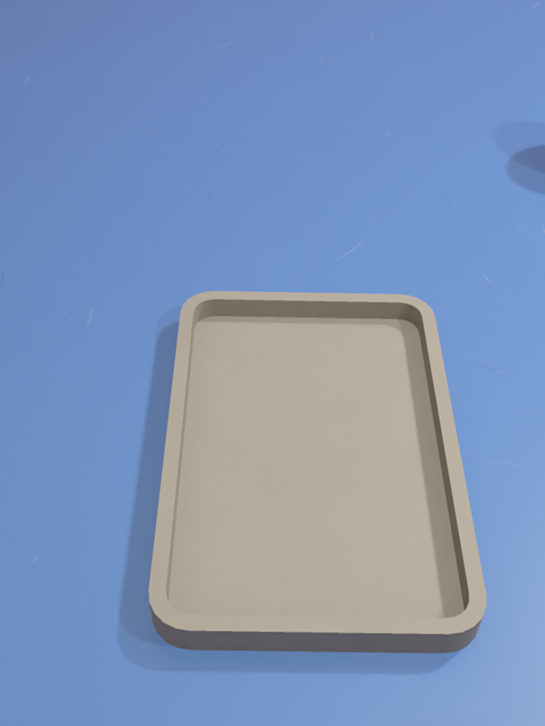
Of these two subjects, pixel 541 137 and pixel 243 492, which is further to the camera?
pixel 541 137

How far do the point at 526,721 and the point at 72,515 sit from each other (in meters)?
0.19

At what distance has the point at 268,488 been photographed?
0.39 meters

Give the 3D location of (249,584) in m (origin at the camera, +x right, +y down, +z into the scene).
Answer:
(-0.009, 0.086, 0.357)

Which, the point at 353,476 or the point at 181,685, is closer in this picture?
the point at 181,685

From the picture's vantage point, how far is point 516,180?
56.9 cm

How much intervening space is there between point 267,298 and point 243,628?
0.18 m

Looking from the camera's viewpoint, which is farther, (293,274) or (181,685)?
(293,274)

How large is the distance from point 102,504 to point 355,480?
108 mm

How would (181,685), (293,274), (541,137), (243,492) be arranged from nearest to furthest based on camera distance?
(181,685) → (243,492) → (293,274) → (541,137)

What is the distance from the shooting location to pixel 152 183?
55.8 centimetres

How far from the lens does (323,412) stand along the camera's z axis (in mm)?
422

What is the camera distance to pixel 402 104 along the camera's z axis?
634 mm

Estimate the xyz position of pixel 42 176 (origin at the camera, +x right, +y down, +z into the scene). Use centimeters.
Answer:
(-14.1, -11.4, 56.1)

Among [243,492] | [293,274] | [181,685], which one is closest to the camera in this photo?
[181,685]

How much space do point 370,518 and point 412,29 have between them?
476 mm

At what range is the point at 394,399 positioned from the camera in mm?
429

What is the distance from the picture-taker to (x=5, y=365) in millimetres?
444

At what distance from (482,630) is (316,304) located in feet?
0.60

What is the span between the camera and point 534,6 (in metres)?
0.76

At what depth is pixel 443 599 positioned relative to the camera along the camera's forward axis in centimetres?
35.4

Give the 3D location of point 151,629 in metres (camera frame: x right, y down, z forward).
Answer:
(-0.046, 0.101, 0.346)

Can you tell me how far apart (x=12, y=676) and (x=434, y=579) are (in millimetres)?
163
